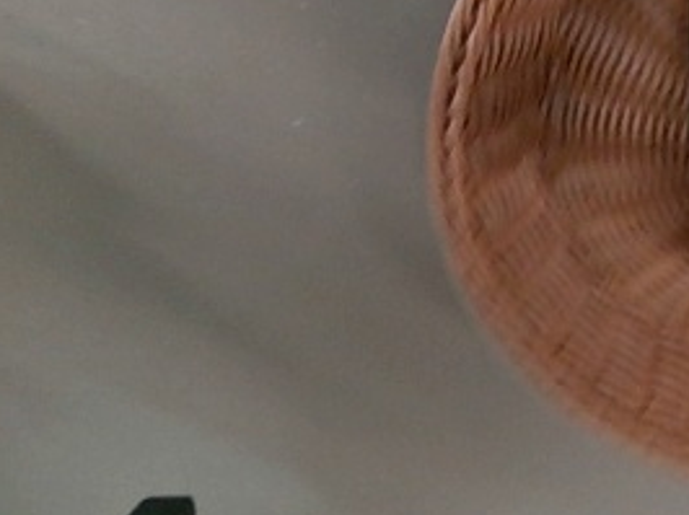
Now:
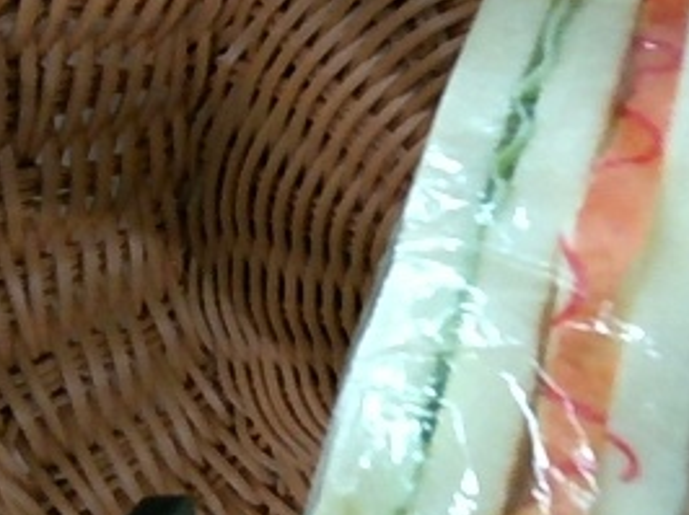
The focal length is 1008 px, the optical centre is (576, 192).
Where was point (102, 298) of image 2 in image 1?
[524, 209]
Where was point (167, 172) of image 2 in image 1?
[536, 138]
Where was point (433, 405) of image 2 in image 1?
out of view
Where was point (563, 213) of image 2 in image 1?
out of view
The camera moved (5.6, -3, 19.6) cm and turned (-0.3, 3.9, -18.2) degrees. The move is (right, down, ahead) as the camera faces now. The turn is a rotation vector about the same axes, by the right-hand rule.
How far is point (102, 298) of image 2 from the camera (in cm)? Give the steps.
In image 1: (524, 209)
Lens distortion: small
With the camera's turn undone = (524, 209) rotated by (0.3, -3.9, 18.2) degrees = (454, 176)
Disparity in x = 454 - 102 = 352 px
Pixels from centre = 454 - 576 = -122 px
Depth = (focal length * move right - pixels from centre * move ahead) / disparity = (1008 * 5.6 - (-122) * 19.6) / 352 = (5644.8 - (-2391.2)) / 352 = 8036 / 352 = 22.8 cm
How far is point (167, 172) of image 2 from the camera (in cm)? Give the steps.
In image 1: (536, 138)
Lens distortion: small
With the camera's turn undone = (536, 138) rotated by (0.3, -3.9, 18.2) degrees = (488, 112)
Disparity in x = 488 - 167 = 321 px
Pixels from centre = 488 - 576 = -88 px
Depth = (focal length * move right - pixels from centre * move ahead) / disparity = (1008 * 5.6 - (-88) * 19.6) / 321 = (5644.8 - (-1724.8)) / 321 = 7369.6 / 321 = 23.0 cm
